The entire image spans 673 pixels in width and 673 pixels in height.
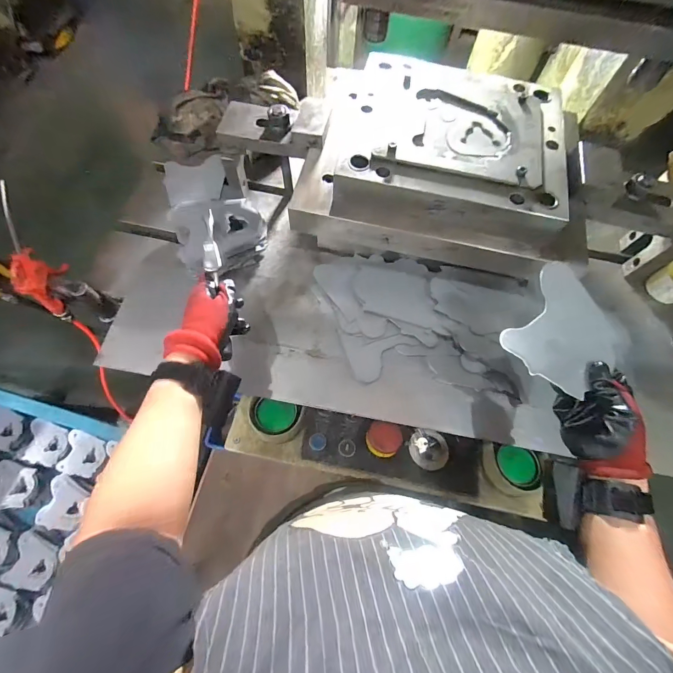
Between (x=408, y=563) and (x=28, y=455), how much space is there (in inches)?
56.85

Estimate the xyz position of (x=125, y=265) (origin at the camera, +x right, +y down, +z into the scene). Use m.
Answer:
(-0.381, -0.129, 0.627)

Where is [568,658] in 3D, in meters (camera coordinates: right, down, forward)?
(0.120, 0.166, 0.179)

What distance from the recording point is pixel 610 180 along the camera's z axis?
0.514 meters

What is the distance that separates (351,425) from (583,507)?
0.336 meters

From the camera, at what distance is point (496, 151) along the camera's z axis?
1.640 feet

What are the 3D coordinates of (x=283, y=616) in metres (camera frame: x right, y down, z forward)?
(-0.031, 0.164, 0.203)

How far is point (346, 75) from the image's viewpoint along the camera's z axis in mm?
655

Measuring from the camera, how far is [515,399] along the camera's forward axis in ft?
1.814

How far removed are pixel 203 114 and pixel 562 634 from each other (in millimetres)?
919

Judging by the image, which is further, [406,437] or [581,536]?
[406,437]

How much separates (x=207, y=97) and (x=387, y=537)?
0.857 m

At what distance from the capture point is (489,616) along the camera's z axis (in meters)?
0.203

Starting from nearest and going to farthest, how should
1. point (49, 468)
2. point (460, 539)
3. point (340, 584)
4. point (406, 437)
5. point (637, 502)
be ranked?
point (340, 584), point (460, 539), point (637, 502), point (406, 437), point (49, 468)

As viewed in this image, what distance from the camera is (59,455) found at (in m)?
1.142

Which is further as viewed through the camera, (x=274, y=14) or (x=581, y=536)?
(x=274, y=14)

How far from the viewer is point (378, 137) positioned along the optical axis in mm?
497

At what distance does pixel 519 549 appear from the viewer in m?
0.255

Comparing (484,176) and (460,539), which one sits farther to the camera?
(484,176)

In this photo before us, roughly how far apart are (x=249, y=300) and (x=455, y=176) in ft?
1.230

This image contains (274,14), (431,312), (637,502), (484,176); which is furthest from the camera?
(274,14)

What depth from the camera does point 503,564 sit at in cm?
23.7

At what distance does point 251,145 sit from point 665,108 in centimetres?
82.2
